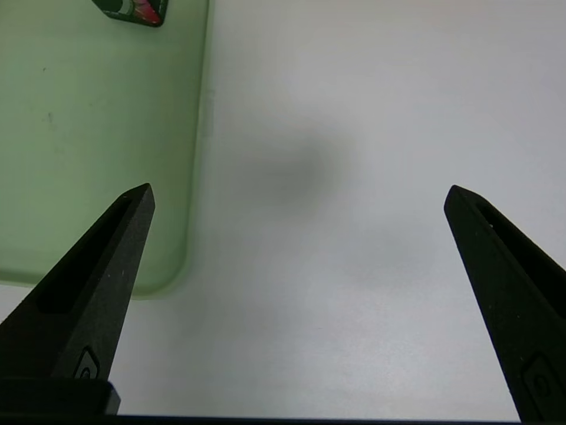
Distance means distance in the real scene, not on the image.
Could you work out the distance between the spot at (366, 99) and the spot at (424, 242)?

about 10.2 cm

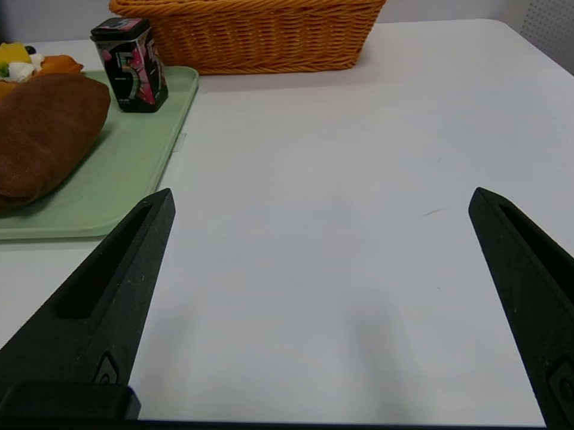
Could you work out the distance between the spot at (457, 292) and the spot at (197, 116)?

about 28.2 cm

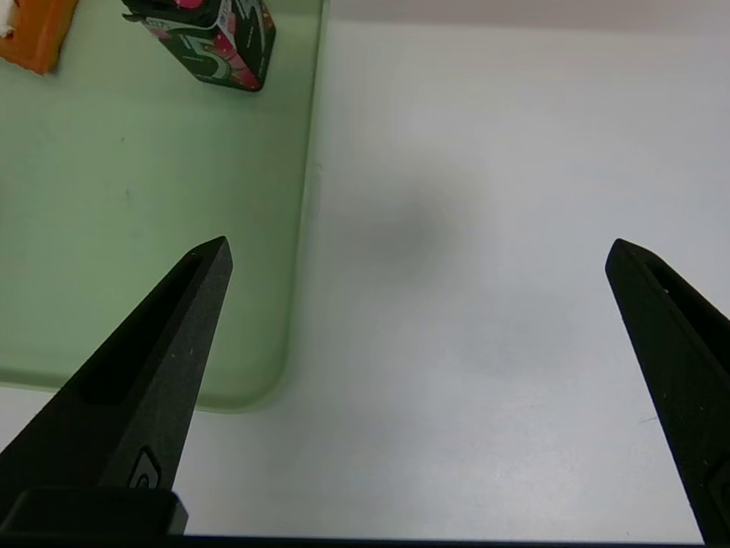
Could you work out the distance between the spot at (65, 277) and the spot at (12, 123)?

about 10.1 cm

